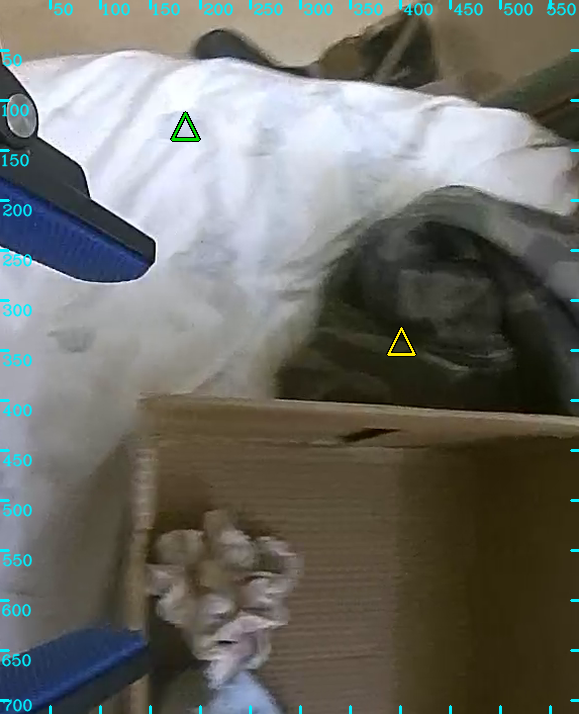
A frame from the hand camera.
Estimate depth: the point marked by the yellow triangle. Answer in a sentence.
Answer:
Relative to the camera, the point marked by the yellow triangle sits at a depth of 30.6 cm.
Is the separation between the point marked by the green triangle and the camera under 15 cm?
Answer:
no
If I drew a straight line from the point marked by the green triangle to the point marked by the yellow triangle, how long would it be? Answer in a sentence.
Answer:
The Euclidean distance from the point marked by the green triangle to the point marked by the yellow triangle measures 15.7 cm.
